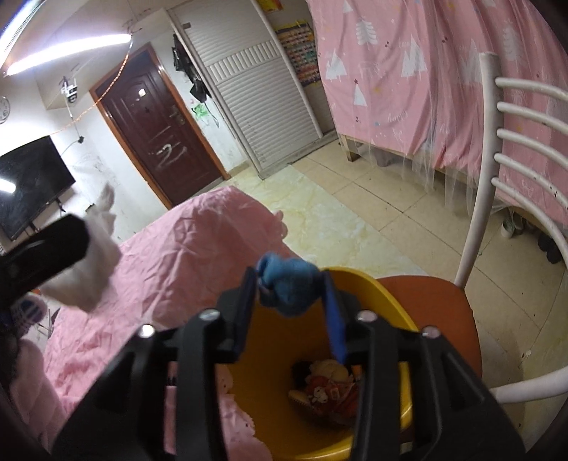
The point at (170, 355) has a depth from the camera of 6.1 centimetres.
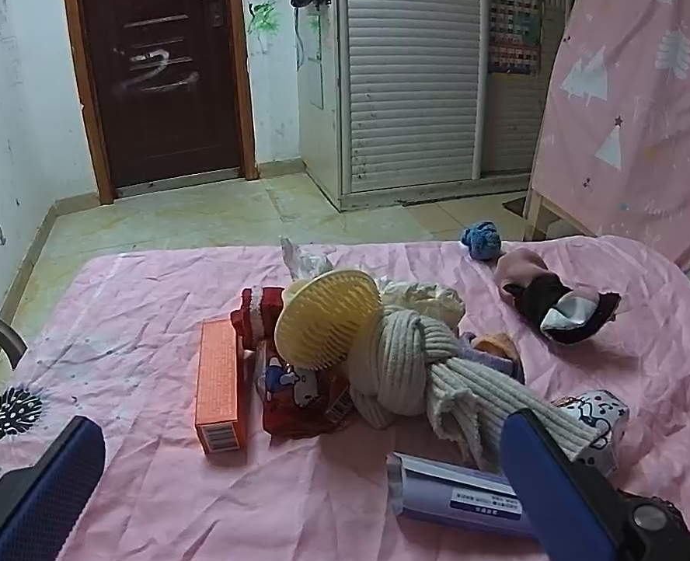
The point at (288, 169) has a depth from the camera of 267.9 centimetres.
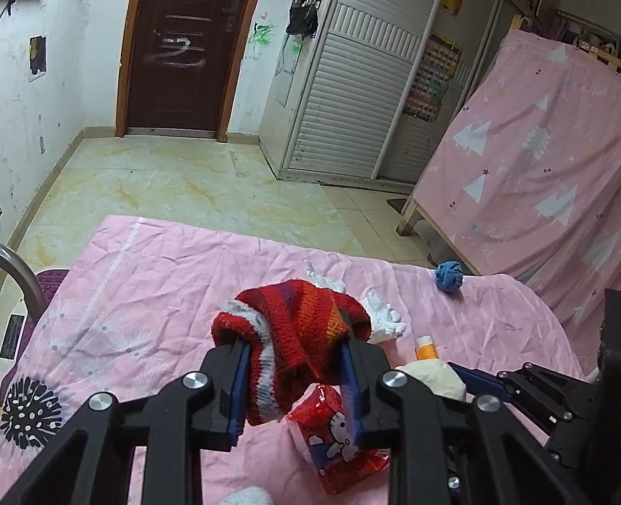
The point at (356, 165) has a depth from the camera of 222.3 centimetres.
